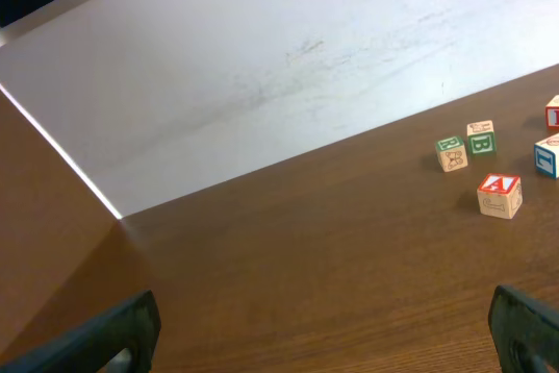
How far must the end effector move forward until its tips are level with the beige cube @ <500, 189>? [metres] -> 0.211 metres
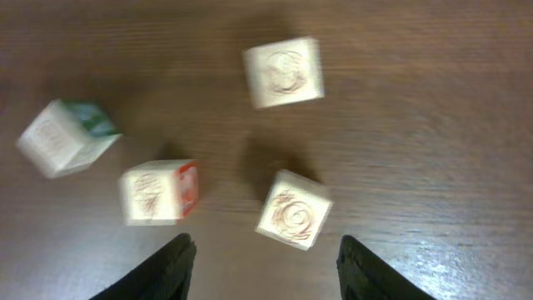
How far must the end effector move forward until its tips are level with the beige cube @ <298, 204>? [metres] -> 0.046 metres
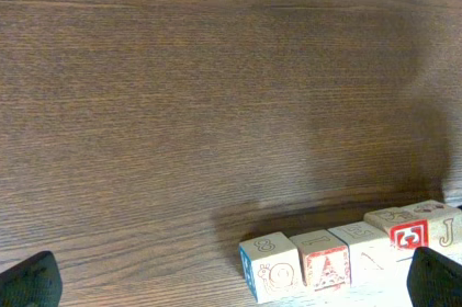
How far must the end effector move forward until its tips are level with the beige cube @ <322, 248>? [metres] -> 0.107 metres
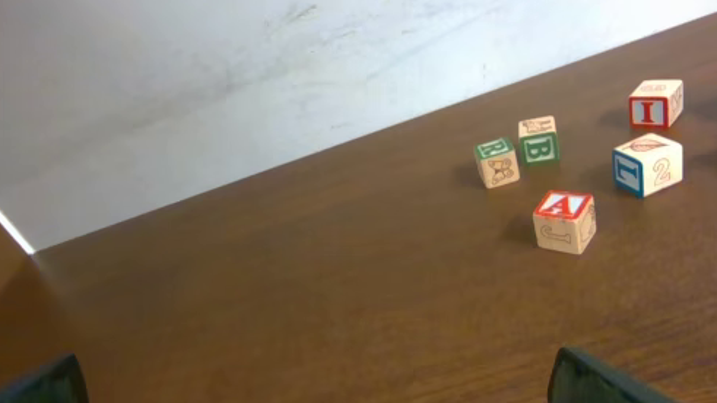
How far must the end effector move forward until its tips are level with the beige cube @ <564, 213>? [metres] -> 0.210 metres
